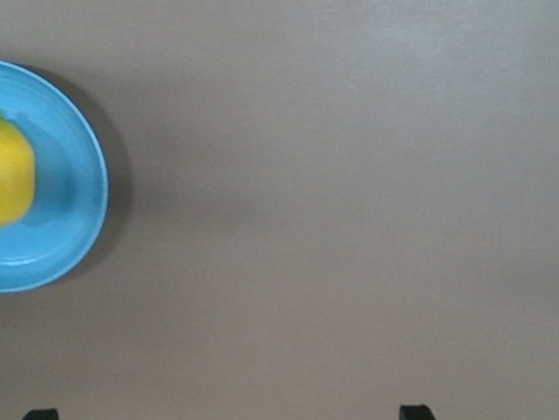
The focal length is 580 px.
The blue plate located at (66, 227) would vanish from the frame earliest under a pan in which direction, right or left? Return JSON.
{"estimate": "right"}
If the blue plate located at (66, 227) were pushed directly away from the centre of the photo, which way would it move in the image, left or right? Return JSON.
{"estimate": "left"}
